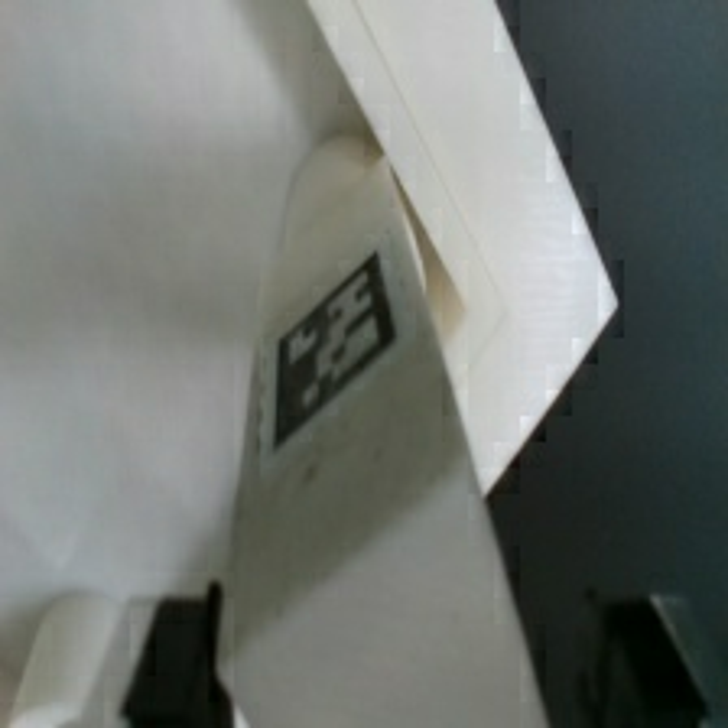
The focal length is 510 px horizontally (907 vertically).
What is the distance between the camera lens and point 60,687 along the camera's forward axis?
0.14 meters

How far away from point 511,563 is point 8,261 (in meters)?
0.16

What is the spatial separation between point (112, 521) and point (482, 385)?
0.11 metres

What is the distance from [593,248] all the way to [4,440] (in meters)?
0.16

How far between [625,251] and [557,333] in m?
0.05

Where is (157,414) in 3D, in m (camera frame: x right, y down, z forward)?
(-0.060, 0.009, 0.146)

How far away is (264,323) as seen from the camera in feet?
0.32

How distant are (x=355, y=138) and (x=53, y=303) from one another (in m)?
0.08

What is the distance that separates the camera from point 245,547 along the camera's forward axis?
0.213 feet

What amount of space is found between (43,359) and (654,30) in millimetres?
171

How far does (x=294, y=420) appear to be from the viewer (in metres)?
0.07

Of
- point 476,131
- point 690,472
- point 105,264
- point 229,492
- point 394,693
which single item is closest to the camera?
point 394,693

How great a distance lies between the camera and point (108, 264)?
5.22 inches

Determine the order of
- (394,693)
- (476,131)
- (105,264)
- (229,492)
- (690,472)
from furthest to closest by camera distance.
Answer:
(690,472)
(229,492)
(105,264)
(476,131)
(394,693)

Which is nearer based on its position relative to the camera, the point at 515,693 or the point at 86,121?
the point at 515,693

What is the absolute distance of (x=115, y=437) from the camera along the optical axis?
0.15 m

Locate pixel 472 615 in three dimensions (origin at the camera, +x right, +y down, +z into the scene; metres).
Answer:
(0.012, 0.017, 0.059)

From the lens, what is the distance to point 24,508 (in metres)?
0.15

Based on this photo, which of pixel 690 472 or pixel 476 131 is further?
pixel 690 472

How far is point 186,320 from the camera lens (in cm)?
13.9

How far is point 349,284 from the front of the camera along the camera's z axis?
89 mm

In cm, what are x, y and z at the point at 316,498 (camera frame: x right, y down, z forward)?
(-0.6, 1.0, 6.3)

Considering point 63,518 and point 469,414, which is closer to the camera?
point 469,414
